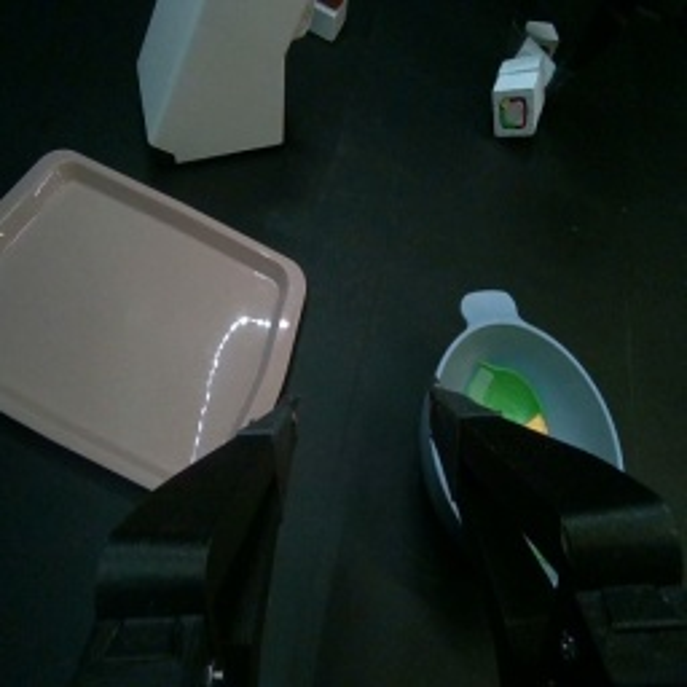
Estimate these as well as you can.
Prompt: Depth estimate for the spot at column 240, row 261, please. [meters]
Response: Approximately 0.323 meters.

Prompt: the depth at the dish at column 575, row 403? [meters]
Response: Approximately 0.279 meters.

